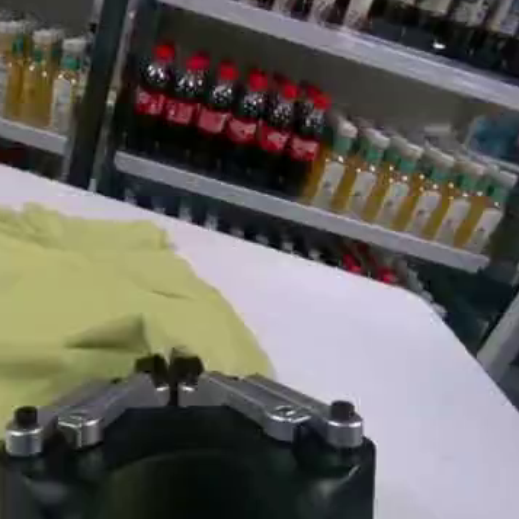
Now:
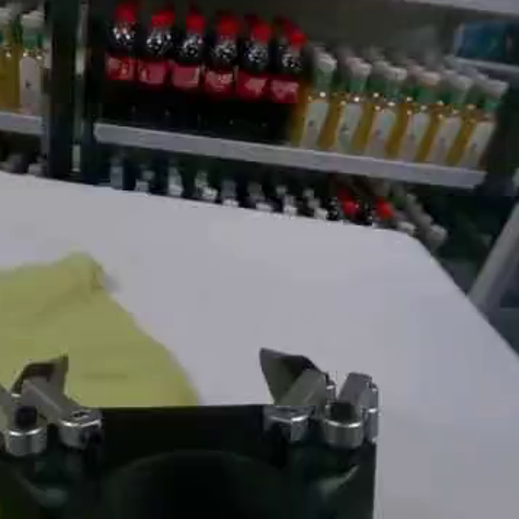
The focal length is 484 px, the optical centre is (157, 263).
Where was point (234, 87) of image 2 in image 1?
[257, 138]
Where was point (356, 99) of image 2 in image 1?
[372, 168]
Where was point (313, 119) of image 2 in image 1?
[328, 181]
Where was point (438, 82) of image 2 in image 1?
[452, 164]
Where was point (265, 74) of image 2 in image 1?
[287, 131]
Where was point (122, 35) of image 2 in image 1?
[157, 73]
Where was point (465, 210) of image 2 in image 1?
[465, 293]
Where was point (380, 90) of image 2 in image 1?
[395, 164]
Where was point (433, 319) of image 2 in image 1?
[440, 376]
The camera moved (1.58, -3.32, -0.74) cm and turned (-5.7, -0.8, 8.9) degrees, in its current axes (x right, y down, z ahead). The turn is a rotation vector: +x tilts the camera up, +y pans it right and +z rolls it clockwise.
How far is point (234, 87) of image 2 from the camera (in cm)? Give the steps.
Match in image 1: (257, 138)
Lens distortion: small
Without the rotation = (257, 138) rotated by (5.7, 0.8, -8.9) degrees = (242, 70)
Disparity in y = 70 - 87 = -17 px
Pixels from centre = 70 - 263 = -193 px
Depth = (focal length · move down - pixels from centre · move ahead) / disparity = (484 · (-3.32) - (-193) · (-0.74)) / (-17) = (-1606.88 - 142.82) / (-17) = -1749.7 / (-17) = 102.9 cm
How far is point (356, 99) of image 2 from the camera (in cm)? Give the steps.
Match in image 1: (372, 168)
Lens distortion: small
Without the rotation = (372, 168) rotated by (5.7, 0.8, -8.9) degrees = (365, 82)
Disparity in y = 82 - 99 = -17 px
Pixels from centre = 82 - 263 = -181 px
Depth = (focal length · move down - pixels from centre · move ahead) / disparity = (484 · (-3.32) - (-181) · (-0.74)) / (-17) = (-1606.88 - 133.94) / (-17) = -1740.82 / (-17) = 102.4 cm
